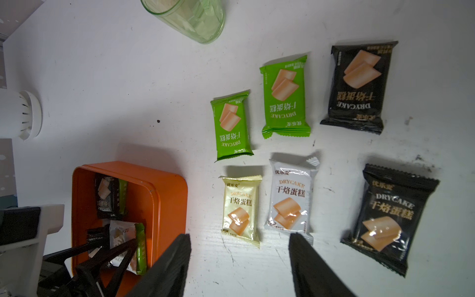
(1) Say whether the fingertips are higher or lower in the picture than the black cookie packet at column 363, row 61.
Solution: lower
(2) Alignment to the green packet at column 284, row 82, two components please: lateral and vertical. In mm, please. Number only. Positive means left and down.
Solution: [-51, -65]
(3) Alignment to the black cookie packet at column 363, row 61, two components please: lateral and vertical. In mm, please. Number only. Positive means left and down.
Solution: [-117, -85]
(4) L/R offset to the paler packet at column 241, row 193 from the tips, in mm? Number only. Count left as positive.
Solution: -4
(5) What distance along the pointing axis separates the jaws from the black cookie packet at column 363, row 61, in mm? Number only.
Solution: 112
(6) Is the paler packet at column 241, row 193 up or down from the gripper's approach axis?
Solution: down
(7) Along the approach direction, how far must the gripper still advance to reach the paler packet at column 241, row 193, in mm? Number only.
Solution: 99
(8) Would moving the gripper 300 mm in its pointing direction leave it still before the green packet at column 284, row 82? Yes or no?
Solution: no
